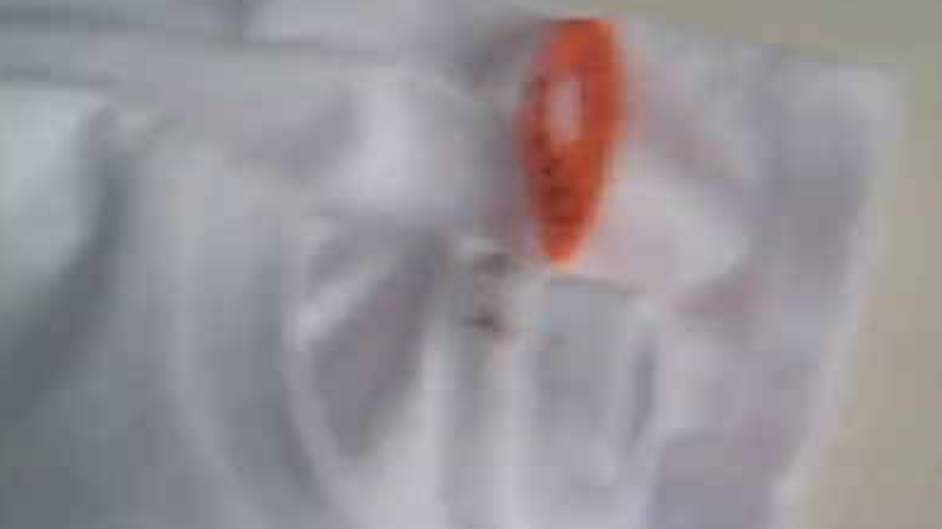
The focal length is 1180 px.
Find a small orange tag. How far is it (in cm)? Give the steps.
Pixel: (575, 97)
Opposite edges: (551, 260), (586, 19)
Size in the image = √((586 − 551)² + (260 − 19)²) = 244 px
Real size ≈ 4.5 cm
Distance from the camera = focal length × real size / size in the image = 1180 × 4.5 / 244 = 21.8 cm
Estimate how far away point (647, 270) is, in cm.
21.5
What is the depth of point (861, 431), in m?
0.214
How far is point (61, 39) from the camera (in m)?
0.226
